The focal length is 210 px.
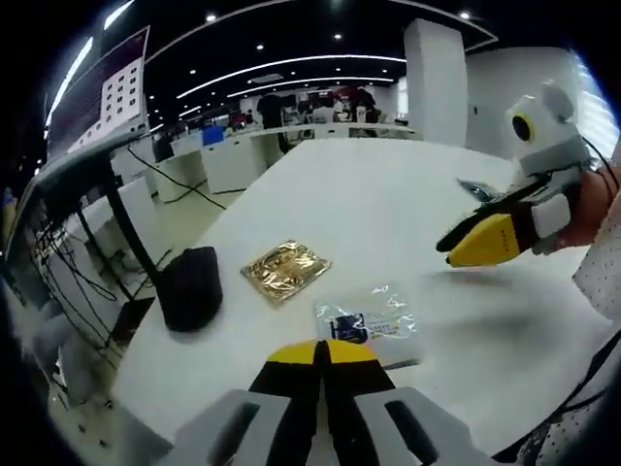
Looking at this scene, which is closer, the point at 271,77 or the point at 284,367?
the point at 284,367

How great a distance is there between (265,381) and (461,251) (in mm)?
128

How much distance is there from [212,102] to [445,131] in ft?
17.098

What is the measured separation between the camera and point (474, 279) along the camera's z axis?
0.143 metres

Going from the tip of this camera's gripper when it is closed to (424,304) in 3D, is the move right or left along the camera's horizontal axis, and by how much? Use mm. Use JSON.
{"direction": "right", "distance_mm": 79}

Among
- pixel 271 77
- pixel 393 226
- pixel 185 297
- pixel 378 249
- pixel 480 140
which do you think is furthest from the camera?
pixel 271 77

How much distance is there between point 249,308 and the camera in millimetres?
143

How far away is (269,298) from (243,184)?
2656 mm

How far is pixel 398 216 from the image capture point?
0.236 m

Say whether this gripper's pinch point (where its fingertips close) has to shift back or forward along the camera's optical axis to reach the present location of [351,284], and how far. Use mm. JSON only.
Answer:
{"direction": "forward", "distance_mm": 30}

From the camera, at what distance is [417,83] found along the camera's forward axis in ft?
6.067

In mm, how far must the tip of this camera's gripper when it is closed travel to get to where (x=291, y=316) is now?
20

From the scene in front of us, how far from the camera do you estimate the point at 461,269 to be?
154 mm

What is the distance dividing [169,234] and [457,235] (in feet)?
7.787

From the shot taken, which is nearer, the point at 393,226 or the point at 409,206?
the point at 393,226

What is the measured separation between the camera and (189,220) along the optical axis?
1973 millimetres

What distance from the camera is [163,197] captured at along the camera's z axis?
2.601 meters

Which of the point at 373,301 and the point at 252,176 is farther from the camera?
the point at 252,176

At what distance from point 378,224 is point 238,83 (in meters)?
5.658

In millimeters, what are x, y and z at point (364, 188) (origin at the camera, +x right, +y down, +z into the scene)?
(72, -91, 317)

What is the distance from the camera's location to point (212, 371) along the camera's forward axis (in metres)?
0.099

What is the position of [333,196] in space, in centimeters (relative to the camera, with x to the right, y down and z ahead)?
(2.0, -7.1, 29.5)

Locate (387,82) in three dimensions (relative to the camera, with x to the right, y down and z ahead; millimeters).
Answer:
(1682, -4024, 3670)

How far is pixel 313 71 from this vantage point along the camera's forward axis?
365.6cm

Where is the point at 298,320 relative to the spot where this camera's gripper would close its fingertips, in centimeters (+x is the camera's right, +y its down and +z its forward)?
(-1.2, 0.1, 0.8)

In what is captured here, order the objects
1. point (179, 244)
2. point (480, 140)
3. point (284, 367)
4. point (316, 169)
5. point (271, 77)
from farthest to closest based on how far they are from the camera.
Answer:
point (271, 77) → point (480, 140) → point (179, 244) → point (316, 169) → point (284, 367)

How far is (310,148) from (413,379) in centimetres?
74.0
